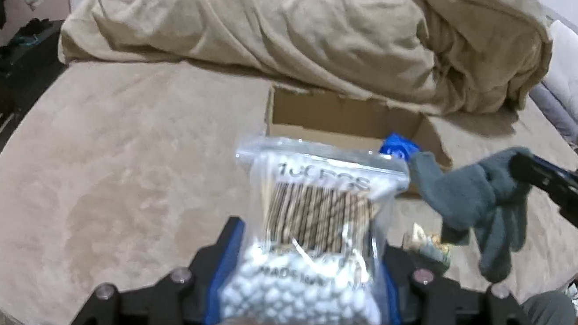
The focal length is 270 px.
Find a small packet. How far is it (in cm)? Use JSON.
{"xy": [308, 267], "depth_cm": 7.9}
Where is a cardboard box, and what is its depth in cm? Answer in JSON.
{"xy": [345, 122], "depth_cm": 41.2}
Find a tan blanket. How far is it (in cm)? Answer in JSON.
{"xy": [398, 28], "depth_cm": 44.0}
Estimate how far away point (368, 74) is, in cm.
48.6
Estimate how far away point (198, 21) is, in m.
0.437
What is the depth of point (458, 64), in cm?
50.1
